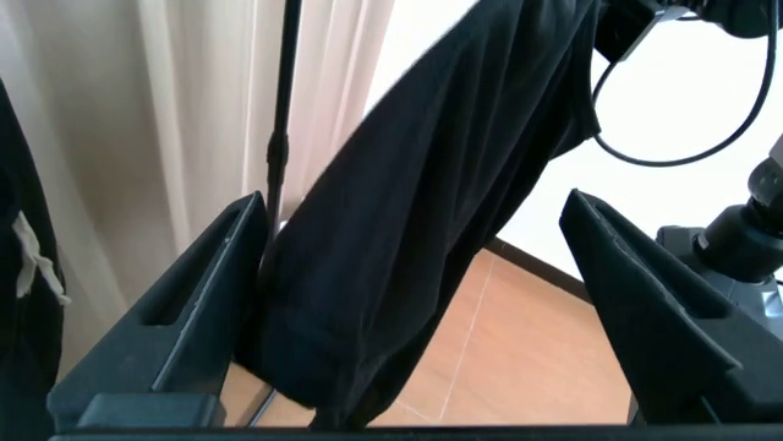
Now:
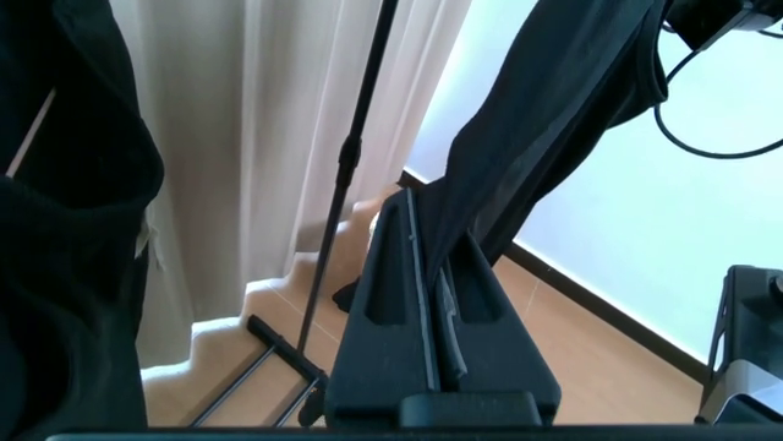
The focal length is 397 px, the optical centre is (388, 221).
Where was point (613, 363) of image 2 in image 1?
[570, 327]
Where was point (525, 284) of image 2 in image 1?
[483, 262]
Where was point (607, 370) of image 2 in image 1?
[565, 335]
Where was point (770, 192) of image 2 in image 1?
[693, 151]
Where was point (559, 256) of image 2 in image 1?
[511, 230]
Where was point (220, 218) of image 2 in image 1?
[152, 230]
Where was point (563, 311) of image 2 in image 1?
[520, 283]
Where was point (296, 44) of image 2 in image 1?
[209, 36]
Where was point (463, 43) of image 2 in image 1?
[397, 25]
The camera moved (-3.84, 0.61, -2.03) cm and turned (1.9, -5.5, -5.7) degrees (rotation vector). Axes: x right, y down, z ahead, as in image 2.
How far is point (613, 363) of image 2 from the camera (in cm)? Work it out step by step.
In image 1: (570, 327)
Lens distortion: small
With the camera's turn undone = (570, 327) rotated by (-1.9, 5.5, 5.7) degrees = (607, 368)
Shift in x = 607 − 613 = -6 px, too small to triangulate
Depth ≈ 149.7 cm
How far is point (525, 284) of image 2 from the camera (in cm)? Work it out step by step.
In image 1: (483, 262)
Lens distortion: small
With the camera's turn undone = (483, 262) rotated by (-1.9, 5.5, 5.7) degrees = (519, 288)
Shift in x = 519 − 525 = -6 px, too small to triangulate
Depth ≈ 168.6 cm
